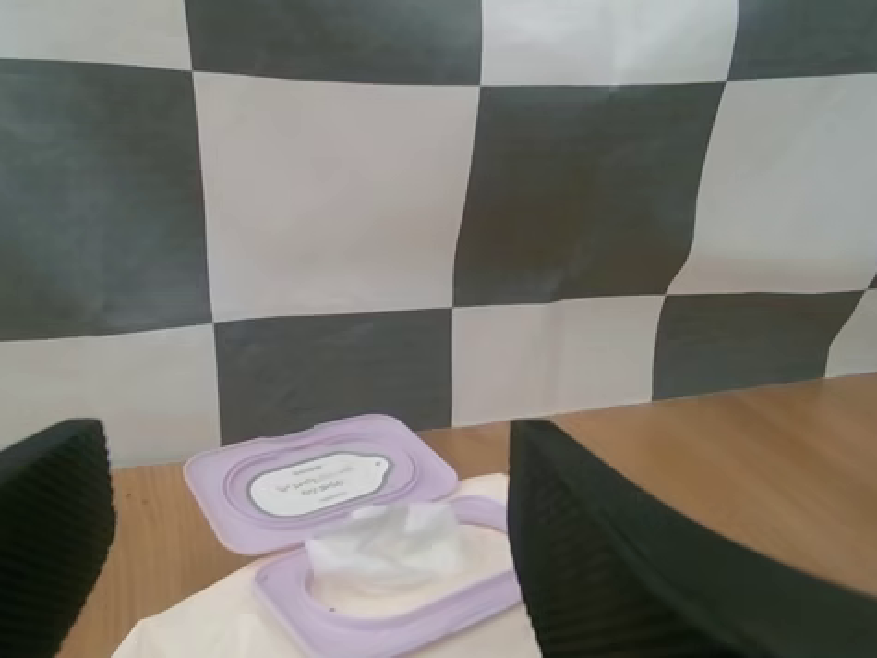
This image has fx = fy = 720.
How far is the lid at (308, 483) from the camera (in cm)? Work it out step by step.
Actual size ≈ 10.7 cm
Opposite edges: (203, 510), (434, 452)
Size in the image = √((434 − 203)² + (510 − 452)²) = 238 px
Distance = focal length × actual size / size in the image = 720 × 10.7 / 238 = 32.4 cm
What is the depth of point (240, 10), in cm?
36.8
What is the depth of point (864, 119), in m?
0.482
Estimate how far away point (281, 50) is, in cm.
37.6
